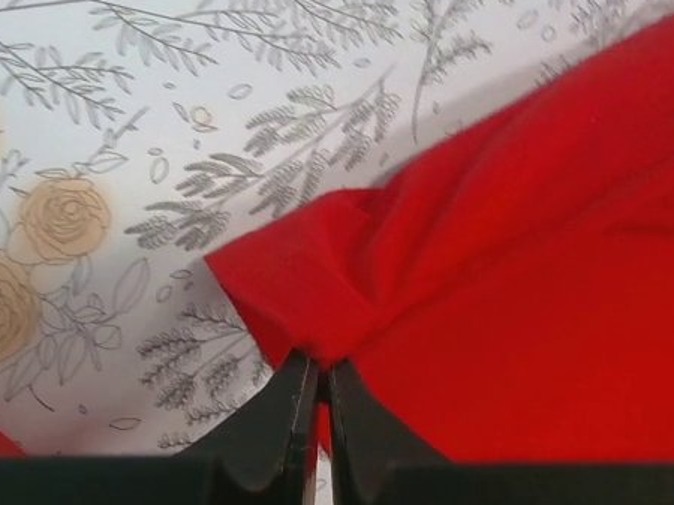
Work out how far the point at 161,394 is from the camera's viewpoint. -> 203 millimeters
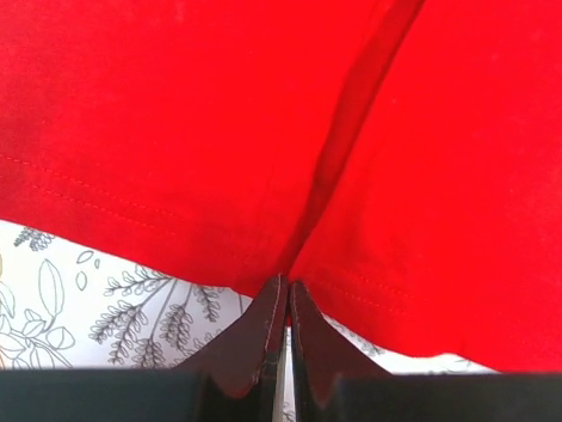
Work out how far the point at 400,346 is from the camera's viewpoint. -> 161 millimeters
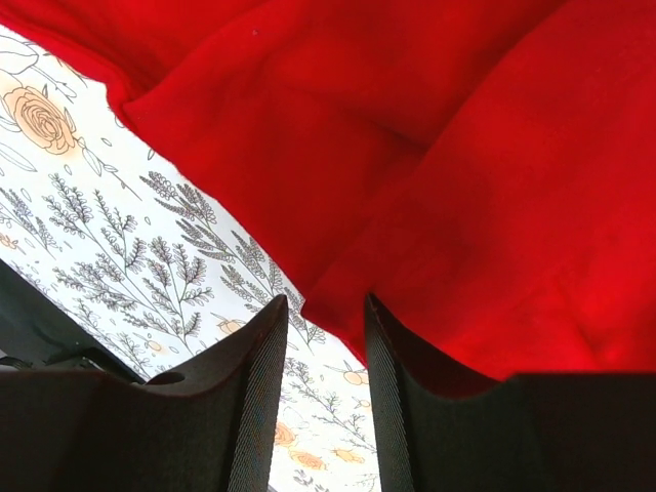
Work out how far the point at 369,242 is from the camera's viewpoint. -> 126 millimeters
